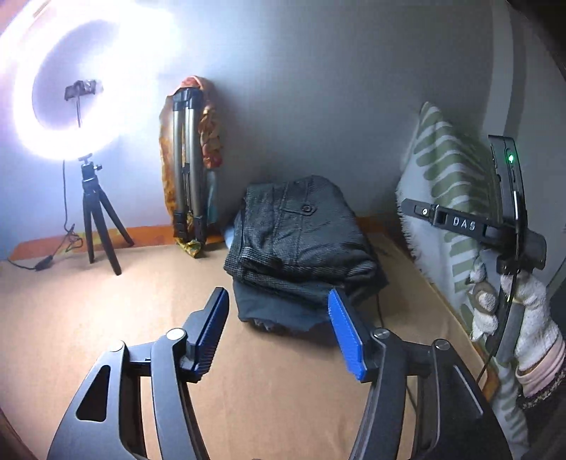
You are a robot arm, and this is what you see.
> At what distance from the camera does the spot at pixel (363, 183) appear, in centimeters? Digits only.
51.2
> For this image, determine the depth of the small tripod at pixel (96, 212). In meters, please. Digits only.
0.260
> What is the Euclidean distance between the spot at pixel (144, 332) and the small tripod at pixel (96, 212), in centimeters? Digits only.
20.6
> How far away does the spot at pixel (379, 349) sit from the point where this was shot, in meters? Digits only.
0.067
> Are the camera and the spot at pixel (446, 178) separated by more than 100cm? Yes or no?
No.
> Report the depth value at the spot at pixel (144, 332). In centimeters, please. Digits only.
24.5
